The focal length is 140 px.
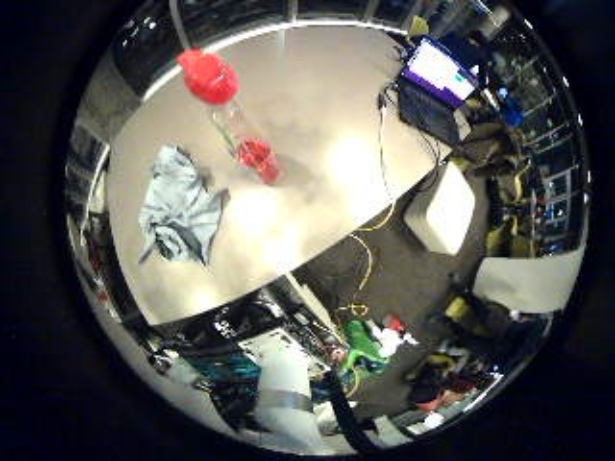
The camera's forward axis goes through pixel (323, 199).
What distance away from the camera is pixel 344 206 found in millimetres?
351

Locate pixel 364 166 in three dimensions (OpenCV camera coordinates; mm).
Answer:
(102, -71, 382)

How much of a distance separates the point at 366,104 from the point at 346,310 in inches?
51.71

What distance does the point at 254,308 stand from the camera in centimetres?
55.3

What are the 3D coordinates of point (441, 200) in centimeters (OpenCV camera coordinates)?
(80.8, 5.8, 85.6)

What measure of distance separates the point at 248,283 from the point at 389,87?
2.614 feet

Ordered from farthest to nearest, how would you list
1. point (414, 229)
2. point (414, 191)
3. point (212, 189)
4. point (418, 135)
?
point (414, 191), point (414, 229), point (418, 135), point (212, 189)

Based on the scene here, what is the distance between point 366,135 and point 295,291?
713mm

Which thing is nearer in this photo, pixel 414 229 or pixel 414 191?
pixel 414 229

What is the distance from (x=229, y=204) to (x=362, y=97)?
1.725 ft

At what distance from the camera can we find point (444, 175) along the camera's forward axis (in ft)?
3.000

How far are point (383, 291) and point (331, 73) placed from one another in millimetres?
1438

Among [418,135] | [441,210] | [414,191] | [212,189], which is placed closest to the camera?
[212,189]

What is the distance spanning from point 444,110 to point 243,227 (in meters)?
0.942

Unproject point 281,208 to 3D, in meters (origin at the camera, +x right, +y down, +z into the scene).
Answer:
(-0.104, 0.037, 0.327)

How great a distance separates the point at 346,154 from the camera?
15.00 inches

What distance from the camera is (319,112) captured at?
398 mm

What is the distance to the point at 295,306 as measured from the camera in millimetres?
576

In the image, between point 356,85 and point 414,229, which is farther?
point 414,229

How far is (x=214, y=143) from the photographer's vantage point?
32.6 cm

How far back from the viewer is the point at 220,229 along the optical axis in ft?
0.958

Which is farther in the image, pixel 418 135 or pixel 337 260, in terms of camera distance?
pixel 337 260

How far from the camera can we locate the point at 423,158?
0.430 meters
